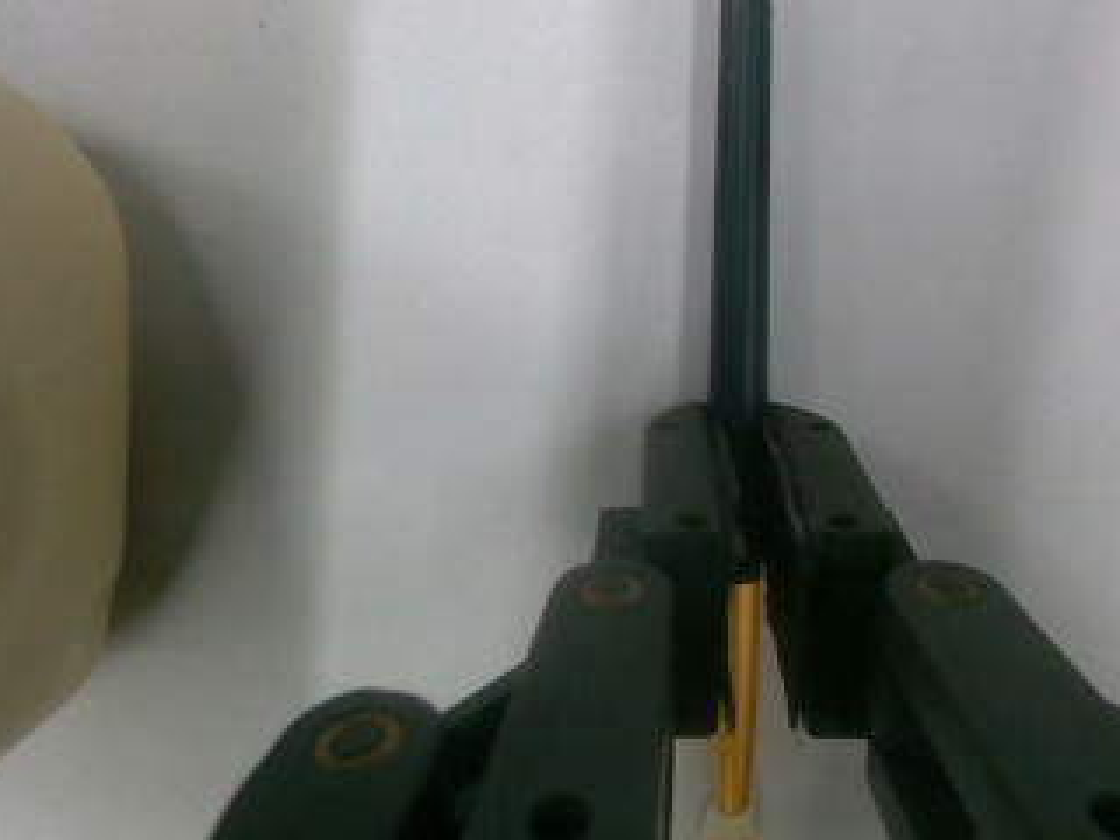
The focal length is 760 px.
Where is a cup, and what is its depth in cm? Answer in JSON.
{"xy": [8, 460], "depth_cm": 7.9}
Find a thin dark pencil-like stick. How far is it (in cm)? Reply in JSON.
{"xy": [736, 211], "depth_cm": 9.3}
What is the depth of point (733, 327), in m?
0.094
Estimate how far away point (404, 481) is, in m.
0.105
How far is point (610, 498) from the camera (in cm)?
10.7
